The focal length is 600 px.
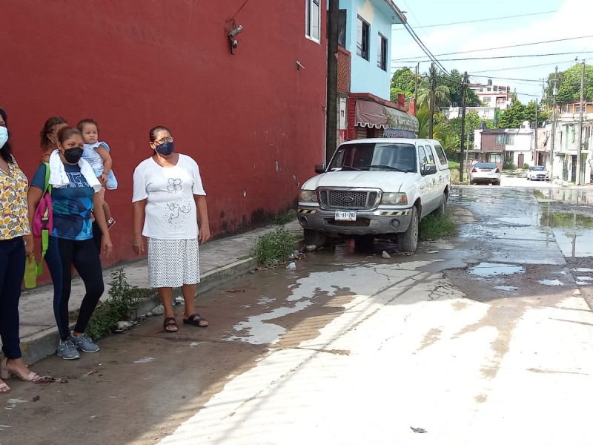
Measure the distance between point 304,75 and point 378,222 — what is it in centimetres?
681

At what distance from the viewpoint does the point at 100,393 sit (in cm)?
420

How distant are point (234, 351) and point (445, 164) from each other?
10.1m

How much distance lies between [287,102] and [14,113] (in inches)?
326

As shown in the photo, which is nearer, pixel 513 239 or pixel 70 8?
pixel 70 8

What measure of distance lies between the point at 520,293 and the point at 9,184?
5.70 metres

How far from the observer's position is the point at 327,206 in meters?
9.71

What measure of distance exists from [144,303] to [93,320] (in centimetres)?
84

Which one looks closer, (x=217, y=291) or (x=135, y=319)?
(x=135, y=319)

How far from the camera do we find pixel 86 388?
14.1 feet

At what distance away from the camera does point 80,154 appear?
183 inches

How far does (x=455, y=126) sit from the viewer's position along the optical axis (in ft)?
248

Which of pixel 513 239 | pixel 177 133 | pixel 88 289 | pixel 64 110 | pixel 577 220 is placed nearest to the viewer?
pixel 88 289

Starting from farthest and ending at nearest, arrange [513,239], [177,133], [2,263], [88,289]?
[513,239] → [177,133] → [88,289] → [2,263]

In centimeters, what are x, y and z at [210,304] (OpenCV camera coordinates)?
(-97, 92, 682)

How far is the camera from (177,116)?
9.20m

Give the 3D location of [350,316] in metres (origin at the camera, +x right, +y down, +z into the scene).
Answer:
(0.56, 0.96, 6.18)

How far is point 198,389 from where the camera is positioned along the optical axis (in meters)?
4.30

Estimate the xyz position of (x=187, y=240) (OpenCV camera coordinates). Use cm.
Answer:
(-99, 17, 550)

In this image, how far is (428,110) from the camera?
34875mm

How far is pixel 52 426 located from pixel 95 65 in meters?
5.00

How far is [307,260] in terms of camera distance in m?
9.55

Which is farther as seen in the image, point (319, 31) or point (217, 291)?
point (319, 31)
